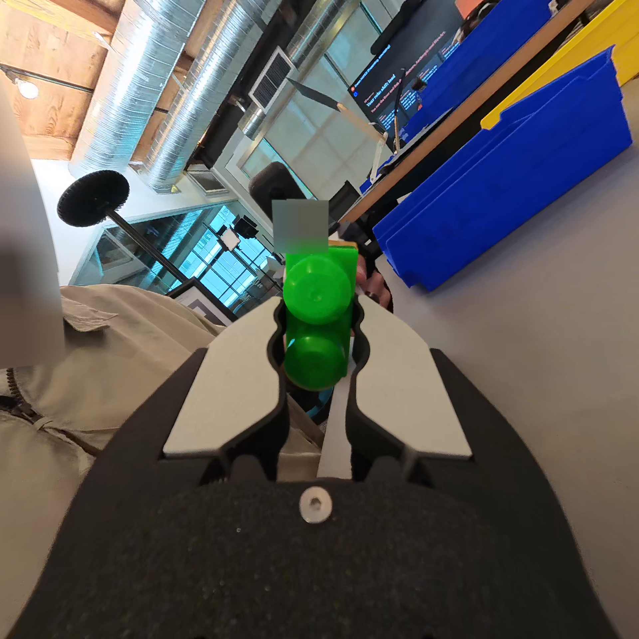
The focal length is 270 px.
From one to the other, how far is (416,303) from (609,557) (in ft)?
1.036

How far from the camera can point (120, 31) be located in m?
2.108

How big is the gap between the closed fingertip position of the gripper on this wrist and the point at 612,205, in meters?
0.317

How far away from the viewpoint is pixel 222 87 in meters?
2.938

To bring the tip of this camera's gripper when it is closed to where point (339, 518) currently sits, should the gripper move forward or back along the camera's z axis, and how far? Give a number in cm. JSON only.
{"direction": "back", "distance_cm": 9.6}

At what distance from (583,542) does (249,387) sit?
0.161 metres

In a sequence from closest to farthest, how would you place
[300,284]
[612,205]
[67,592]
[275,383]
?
[67,592] < [275,383] < [300,284] < [612,205]

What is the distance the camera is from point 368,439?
0.070 meters

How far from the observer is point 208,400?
7.3cm

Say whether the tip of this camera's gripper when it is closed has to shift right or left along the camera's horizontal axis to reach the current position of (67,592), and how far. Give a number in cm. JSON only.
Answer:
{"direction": "left", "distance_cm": 3.9}

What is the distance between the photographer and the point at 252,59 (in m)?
3.660

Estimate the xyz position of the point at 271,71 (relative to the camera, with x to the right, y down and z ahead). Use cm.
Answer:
(-65.5, -335.4, 362.4)

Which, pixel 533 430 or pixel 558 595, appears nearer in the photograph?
pixel 558 595

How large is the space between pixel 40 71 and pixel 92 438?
147.33 inches

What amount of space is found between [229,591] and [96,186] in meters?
1.988

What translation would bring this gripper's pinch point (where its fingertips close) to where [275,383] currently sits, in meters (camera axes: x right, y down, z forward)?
(-0.012, 0.028, -0.065)

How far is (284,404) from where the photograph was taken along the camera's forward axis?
74 mm

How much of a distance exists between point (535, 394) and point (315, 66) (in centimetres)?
564.1

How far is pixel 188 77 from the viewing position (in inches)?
109.50

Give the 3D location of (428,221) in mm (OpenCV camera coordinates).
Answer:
(140, -126, 345)

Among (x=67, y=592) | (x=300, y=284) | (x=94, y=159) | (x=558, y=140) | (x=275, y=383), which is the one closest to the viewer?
(x=67, y=592)

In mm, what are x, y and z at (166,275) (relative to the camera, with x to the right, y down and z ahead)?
(-2534, -732, 4453)

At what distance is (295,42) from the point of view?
353.7 centimetres

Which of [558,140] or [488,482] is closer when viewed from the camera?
[488,482]

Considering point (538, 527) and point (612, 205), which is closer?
point (538, 527)

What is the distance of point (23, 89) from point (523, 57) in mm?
3420

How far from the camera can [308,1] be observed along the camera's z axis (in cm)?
351.1
